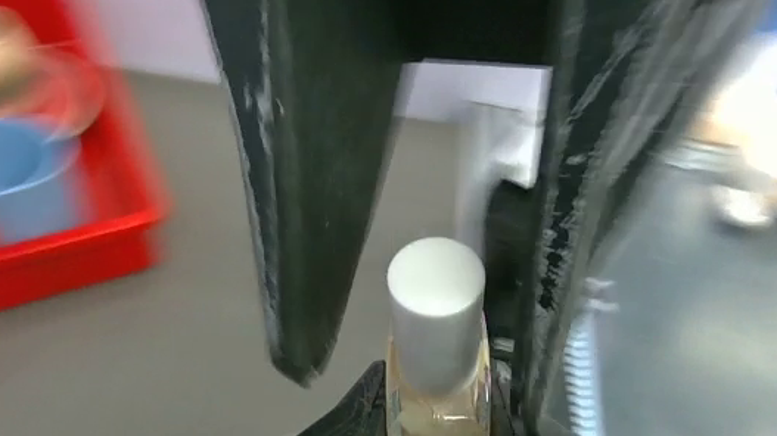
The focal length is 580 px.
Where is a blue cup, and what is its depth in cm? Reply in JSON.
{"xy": [14, 168], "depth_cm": 47.4}
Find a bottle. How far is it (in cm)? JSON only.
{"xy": [437, 355], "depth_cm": 9.8}
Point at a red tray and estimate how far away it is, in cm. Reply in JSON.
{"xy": [112, 245], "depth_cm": 49.8}
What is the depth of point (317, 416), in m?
0.49
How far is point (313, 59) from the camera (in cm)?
9.1
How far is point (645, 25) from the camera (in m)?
0.07
